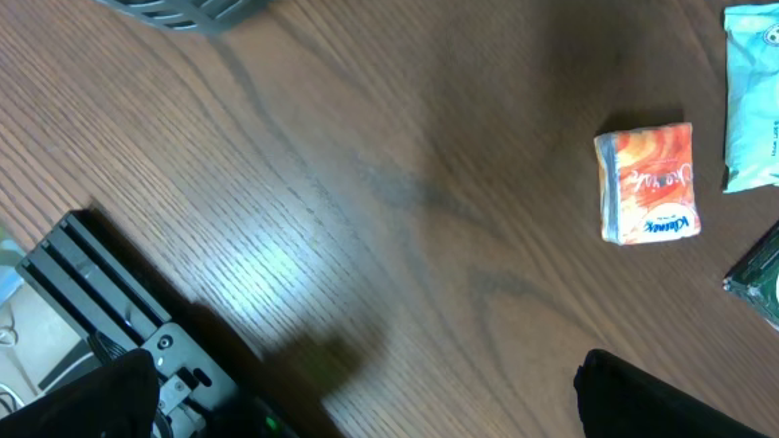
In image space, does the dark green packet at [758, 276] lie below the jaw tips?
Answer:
no
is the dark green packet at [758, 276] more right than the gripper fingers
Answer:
yes
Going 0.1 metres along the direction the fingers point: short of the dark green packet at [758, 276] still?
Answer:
yes
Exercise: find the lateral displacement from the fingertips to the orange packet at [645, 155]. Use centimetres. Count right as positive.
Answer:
17.5
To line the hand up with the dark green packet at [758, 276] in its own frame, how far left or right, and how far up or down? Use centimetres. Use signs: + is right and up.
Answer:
[26.3, -8.6]
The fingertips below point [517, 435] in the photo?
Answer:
no
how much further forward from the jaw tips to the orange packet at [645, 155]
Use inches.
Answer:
7.5
